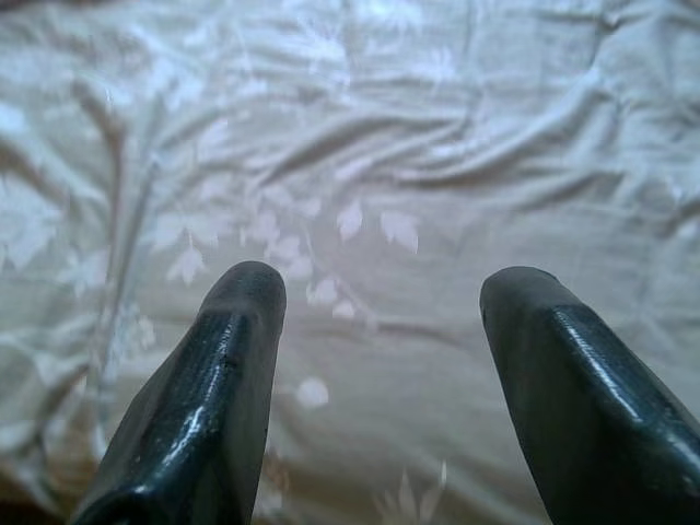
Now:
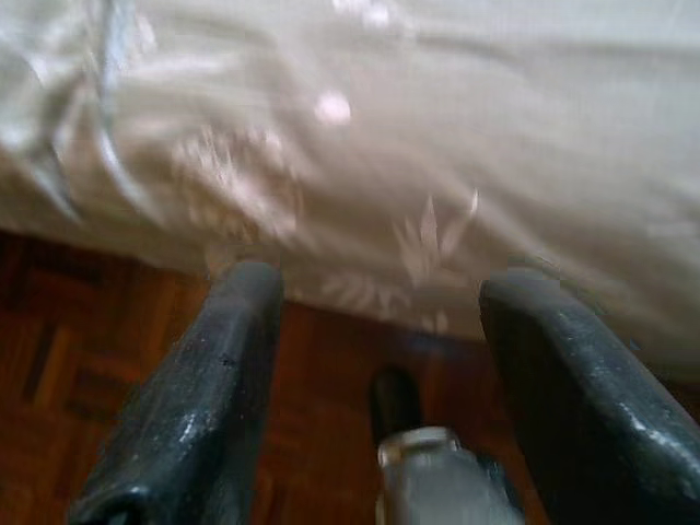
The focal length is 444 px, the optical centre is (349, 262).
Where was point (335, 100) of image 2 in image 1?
[315, 386]
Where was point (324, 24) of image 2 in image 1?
[300, 318]
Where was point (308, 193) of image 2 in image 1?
[294, 471]
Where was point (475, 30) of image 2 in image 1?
[424, 318]
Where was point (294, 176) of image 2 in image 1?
[280, 457]
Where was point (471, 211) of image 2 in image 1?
[442, 481]
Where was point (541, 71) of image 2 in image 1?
[481, 350]
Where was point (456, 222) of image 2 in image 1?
[430, 492]
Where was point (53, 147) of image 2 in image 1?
[42, 440]
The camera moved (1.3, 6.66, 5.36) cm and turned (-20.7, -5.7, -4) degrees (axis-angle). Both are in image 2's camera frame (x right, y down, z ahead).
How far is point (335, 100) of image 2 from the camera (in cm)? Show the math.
Match in image 1: (315, 386)
Lens distortion: small
Corrected for the turn = (315, 386) rotated by (20.7, 5.7, 4) degrees = (357, 221)
Shift in y = 221 - 100 = 121 px
Pixels from centre = 221 - 262 = -41 px
Depth = (focal length · move down - pixels from centre · move ahead) / shift = (444 · 6.66 - (-41) · 5.36) / 121 = (2957.04 - (-219.76)) / 121 = 3176.8 / 121 = 26.3 cm
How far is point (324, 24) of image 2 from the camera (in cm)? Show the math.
Match in image 1: (300, 318)
Lens distortion: small
Corrected for the turn = (300, 318) rotated by (20.7, 5.7, 4) degrees = (346, 153)
Shift in y = 153 - 24 = 129 px
Pixels from centre = 153 - 262 = -109 px
Depth = (focal length · move down - pixels from centre · move ahead) / shift = (444 · 6.66 - (-109) · 5.36) / 129 = (2957.04 - (-584.24)) / 129 = 3541.28 / 129 = 27.5 cm
